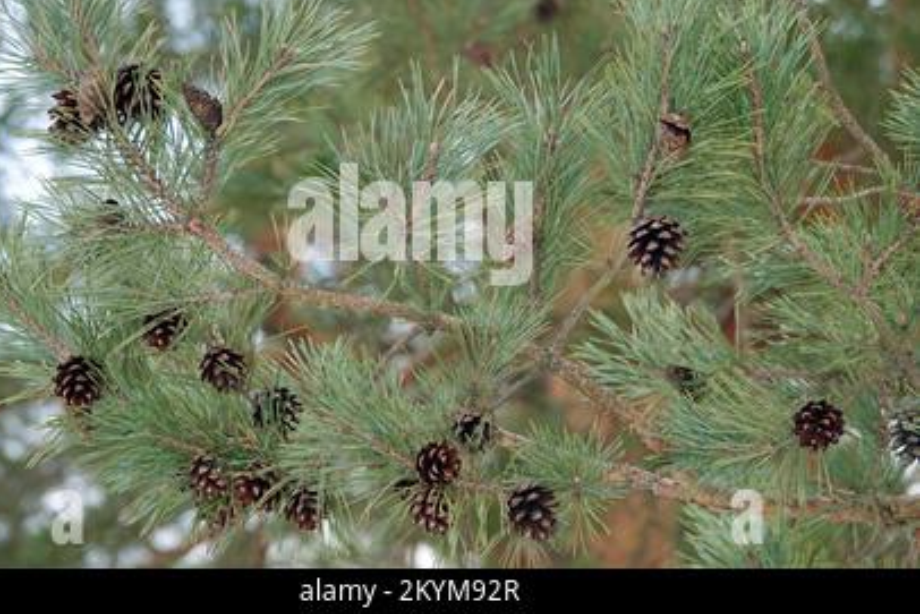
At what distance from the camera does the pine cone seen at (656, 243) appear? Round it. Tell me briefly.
Roughly 6 feet.
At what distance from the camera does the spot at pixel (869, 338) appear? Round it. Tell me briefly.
Roughly 6 feet.
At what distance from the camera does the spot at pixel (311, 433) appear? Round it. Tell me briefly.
Roughly 6 feet.
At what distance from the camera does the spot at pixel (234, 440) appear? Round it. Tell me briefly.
Roughly 6 feet.
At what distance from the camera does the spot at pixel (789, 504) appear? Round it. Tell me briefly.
Roughly 6 feet.
